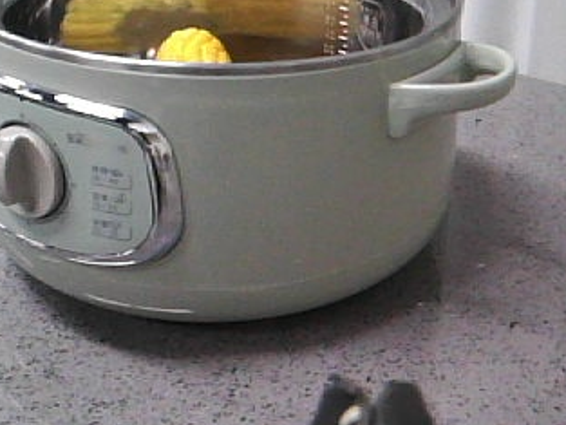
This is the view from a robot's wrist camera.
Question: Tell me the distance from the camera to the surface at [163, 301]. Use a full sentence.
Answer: The camera sees the surface at [163, 301] at a depth of 38.5 centimeters.

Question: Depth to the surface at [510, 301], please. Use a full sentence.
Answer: The z-distance from the camera to the surface at [510, 301] is 43.5 centimeters.

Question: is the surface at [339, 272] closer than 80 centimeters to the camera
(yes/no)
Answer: Yes.

